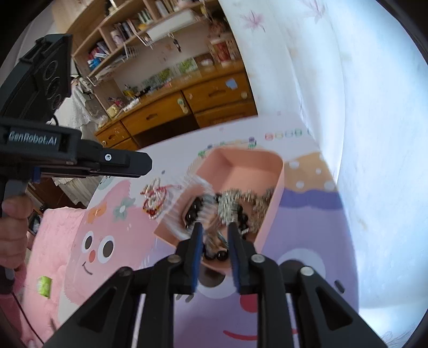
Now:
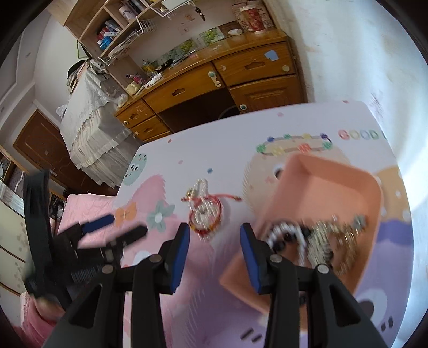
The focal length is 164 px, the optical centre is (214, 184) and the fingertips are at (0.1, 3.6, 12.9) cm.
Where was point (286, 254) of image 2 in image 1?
[209, 219]
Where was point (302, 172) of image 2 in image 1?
[225, 163]
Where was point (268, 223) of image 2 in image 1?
[193, 197]
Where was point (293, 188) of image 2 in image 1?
[217, 175]
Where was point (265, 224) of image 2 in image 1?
[191, 198]
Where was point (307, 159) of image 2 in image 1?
[226, 152]
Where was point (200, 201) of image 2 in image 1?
[153, 192]
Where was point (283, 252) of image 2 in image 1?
[206, 218]
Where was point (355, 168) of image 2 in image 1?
[260, 151]
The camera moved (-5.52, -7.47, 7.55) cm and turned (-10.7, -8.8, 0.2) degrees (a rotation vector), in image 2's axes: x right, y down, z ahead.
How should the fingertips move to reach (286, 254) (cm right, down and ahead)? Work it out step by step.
Match in image 1: (209, 219)
Lens distortion: too large to triangulate
Depth by eye: about 14.7 cm
Right of the camera: about 7.4 cm
Down from the camera: about 7.2 cm
From the fingertips = (right, down, depth) - fingertips = (7.4, 7.2, 14.7) - (0.1, 3.6, 12.9) = (7.3, 3.6, 1.8) cm
Would the fingertips close on that exact spot? no
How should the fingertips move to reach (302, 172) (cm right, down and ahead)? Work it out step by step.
Match in image 1: (225, 163)
Lens distortion: too large to triangulate
Depth by eye: about 20.0 cm
Right of the camera: about 11.9 cm
Down from the camera: about -1.7 cm
From the fingertips = (right, down, depth) - fingertips = (11.9, -1.7, 20.0) - (0.1, 3.6, 12.9) = (11.8, -5.3, 7.1) cm
Would the fingertips close on that exact spot? no
